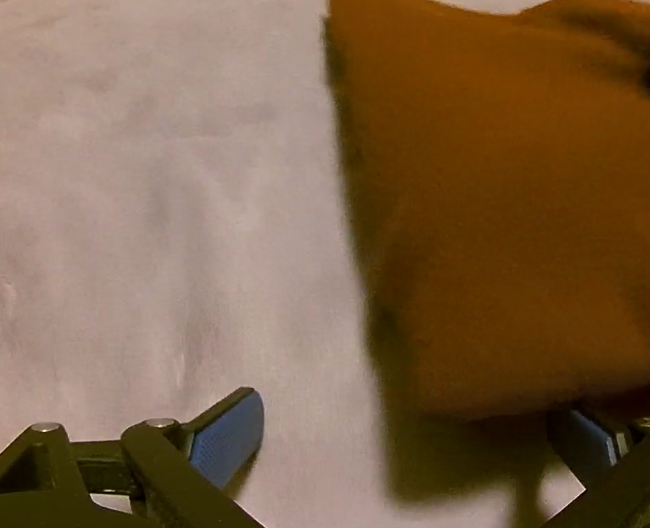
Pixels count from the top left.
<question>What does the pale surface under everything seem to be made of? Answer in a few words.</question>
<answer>Fabric or cloth</answer>
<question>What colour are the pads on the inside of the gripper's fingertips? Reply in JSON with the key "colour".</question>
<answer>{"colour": "blue"}</answer>
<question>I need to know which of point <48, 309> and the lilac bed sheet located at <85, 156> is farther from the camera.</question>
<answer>lilac bed sheet located at <85, 156></answer>
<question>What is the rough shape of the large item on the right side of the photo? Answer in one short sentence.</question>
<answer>It is roughly rectangular, with soft, rounded edges.</answer>
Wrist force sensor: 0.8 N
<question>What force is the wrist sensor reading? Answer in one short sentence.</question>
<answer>The wrist force sensor reads 0.8 N.</answer>
